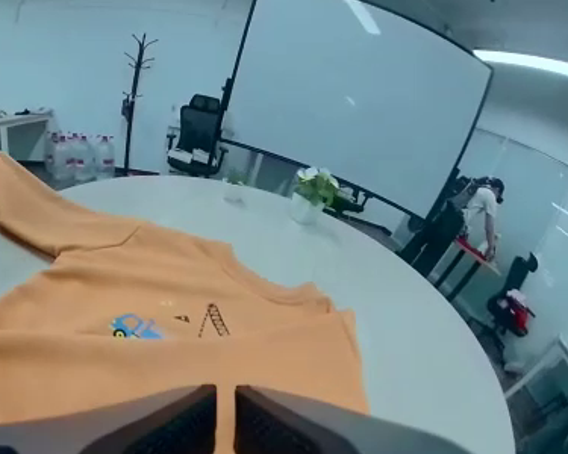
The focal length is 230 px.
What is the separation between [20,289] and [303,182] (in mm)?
579

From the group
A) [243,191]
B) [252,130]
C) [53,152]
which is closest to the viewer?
[243,191]

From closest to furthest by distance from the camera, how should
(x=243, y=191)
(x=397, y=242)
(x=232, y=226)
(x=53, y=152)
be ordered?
(x=232, y=226) < (x=243, y=191) < (x=53, y=152) < (x=397, y=242)

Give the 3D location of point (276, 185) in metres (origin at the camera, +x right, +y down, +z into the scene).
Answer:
(-0.105, -0.630, 3.521)

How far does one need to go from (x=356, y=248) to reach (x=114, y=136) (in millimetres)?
3052

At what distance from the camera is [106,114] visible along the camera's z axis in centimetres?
218.5

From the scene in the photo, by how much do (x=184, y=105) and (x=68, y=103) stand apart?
150.4 cm

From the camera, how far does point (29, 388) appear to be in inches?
2.75

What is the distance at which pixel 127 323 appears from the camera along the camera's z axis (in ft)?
0.542

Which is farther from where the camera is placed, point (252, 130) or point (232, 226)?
point (252, 130)

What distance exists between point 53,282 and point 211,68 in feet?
10.070

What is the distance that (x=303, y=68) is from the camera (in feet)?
3.431

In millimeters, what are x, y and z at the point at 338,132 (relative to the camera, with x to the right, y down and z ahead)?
(271, -459, 1129)

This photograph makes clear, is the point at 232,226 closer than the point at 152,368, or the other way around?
the point at 152,368

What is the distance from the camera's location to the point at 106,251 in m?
0.230

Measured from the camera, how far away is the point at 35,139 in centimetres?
191.6

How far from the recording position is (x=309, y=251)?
49.4cm

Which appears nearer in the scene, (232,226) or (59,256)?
(59,256)

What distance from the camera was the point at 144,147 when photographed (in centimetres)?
249.9

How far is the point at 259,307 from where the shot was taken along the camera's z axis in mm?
267

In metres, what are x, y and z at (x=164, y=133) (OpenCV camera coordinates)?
(-1.394, -1.205, 2.526)

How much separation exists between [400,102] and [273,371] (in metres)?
1.260

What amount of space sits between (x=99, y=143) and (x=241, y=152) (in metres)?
1.823
